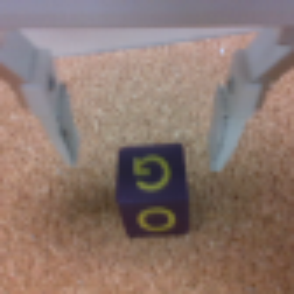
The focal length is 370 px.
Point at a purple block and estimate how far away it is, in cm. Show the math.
Location: (152, 194)
Edge pixels: (148, 149), (155, 233)
Apparent span = √((155 - 148)² + (233 - 149)²) = 84 px
Physical span ≈ 4.3 cm
Distance from the camera = focal length · physical span / apparent span = 370 · 4.3 / 84 = 18.9 cm
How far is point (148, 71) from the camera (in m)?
0.294
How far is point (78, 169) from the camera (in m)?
0.234
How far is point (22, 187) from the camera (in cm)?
22.9
